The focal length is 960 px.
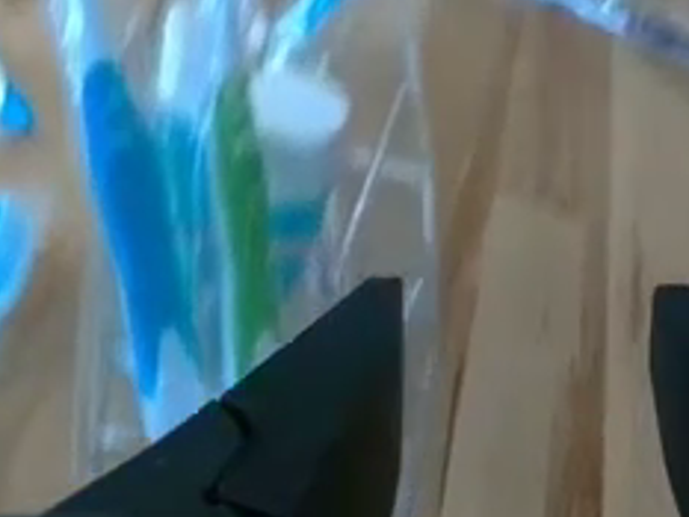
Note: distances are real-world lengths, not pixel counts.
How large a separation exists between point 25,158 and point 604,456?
19.5 cm

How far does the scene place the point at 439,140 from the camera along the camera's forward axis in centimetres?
35.3

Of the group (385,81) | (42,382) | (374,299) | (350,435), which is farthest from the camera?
(385,81)

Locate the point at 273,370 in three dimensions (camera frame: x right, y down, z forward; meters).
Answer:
(-0.006, 0.009, 0.083)

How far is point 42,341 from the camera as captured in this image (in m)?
0.261

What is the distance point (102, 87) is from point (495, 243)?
0.184 m

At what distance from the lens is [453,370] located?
28.3cm

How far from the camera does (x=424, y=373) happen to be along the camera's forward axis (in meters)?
0.281

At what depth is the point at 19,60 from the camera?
332 mm

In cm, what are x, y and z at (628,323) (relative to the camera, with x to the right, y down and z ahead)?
(9.4, 2.1, 31.1)

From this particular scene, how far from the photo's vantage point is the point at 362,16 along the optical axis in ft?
1.303

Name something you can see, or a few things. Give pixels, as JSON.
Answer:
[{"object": "clear container", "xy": [264, 273]}]

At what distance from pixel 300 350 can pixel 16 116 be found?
24.5 cm

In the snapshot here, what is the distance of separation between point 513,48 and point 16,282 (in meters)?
0.236

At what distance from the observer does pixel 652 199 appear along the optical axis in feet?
1.175

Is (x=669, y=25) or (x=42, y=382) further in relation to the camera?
(x=669, y=25)

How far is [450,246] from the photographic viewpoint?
317 millimetres

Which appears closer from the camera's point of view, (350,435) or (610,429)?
(350,435)
